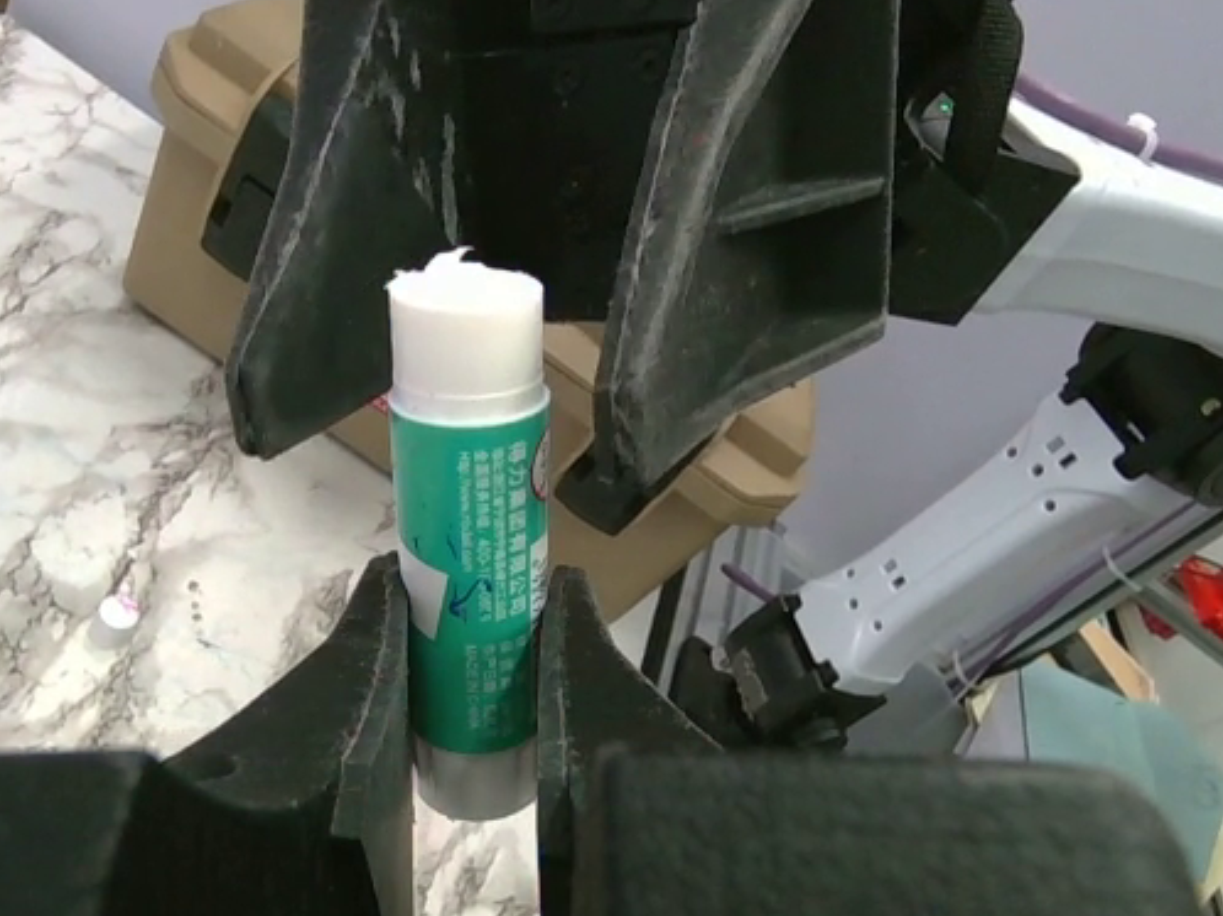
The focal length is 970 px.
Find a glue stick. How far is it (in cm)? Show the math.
Position in the image: (467, 396)
Edge pixels: (399, 534), (546, 534)
Span in pixels = 546 - 399 = 147 px
True span ≈ 1.8 cm
Distance from the camera = focal length × true span / span in pixels = 970 × 1.8 / 147 = 11.9 cm
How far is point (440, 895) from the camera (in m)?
0.091
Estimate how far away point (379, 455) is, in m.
0.661
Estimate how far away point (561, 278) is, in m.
0.183
